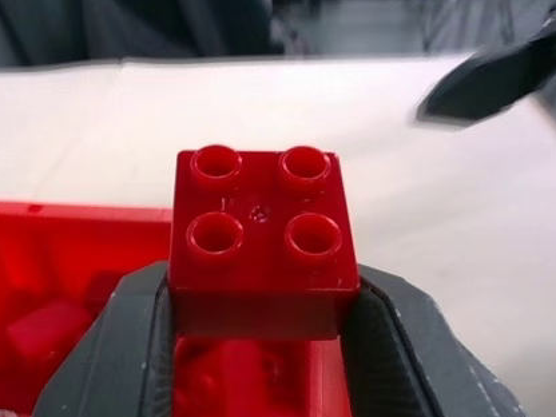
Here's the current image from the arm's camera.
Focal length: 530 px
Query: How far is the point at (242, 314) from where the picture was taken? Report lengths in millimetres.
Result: ~87 mm.
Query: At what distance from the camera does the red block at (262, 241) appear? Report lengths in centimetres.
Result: ~8.9 cm.
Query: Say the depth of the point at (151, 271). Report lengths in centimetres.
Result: ~8.6 cm.
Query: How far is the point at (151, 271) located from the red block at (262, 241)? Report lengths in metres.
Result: ~0.019 m.
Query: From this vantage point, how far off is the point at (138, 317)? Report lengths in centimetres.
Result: ~7.1 cm.
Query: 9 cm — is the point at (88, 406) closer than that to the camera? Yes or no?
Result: Yes.
